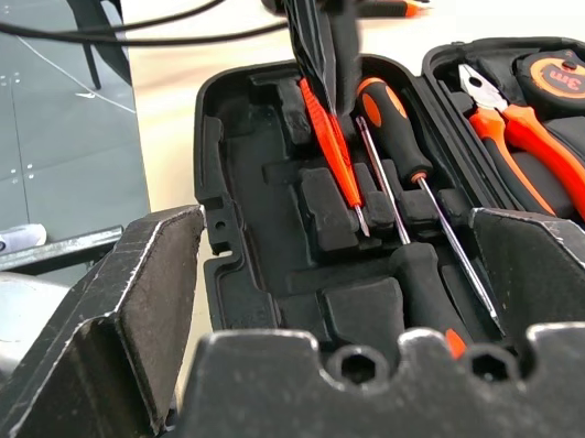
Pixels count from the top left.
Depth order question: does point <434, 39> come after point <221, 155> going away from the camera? Yep
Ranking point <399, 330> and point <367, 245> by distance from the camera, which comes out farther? Point <367, 245>
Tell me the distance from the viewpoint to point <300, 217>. 24 cm
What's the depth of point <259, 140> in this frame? 27 cm
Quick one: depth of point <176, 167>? 27 cm
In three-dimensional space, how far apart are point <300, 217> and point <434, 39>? 22 cm
